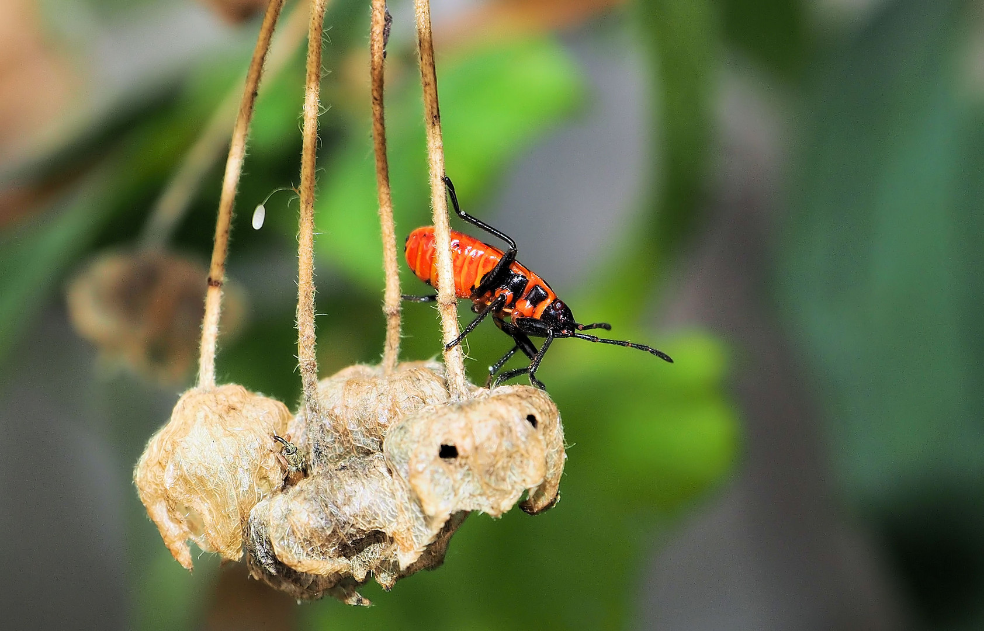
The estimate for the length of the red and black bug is 0.6 in.
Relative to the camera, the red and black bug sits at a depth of 2.4 in.
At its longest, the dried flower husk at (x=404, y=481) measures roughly 0.5 in.
